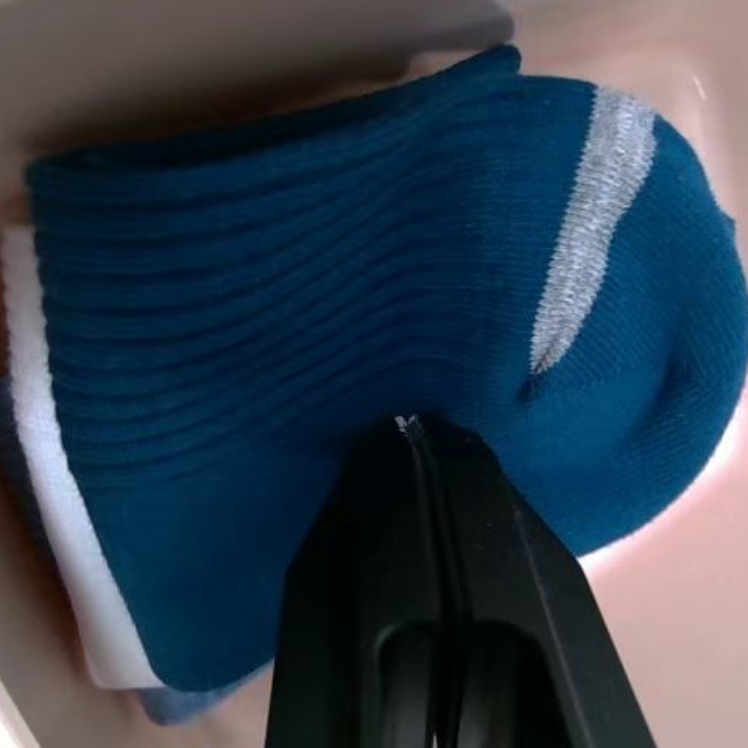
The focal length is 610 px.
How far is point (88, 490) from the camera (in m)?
0.084
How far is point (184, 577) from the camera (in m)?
0.094
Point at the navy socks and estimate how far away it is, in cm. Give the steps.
Location: (374, 328)
Edges: (28, 472), (715, 204)
Apparent size = sqrt((715 - 28)^2 + (472 - 204)^2) = 737 px
Actual size ≈ 11.0 cm
Distance = focal length * actual size / apparent size = 610 * 11.0 / 737 = 9.1 cm
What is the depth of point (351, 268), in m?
0.084
